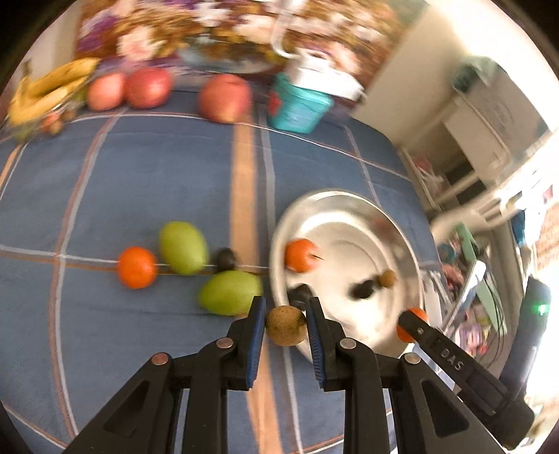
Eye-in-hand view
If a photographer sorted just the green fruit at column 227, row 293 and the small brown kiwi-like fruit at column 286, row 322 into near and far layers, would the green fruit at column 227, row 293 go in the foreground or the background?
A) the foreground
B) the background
B
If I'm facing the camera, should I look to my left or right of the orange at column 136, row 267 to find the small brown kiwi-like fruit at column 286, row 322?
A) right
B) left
B
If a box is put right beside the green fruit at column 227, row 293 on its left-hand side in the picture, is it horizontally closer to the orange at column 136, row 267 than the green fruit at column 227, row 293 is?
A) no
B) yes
B
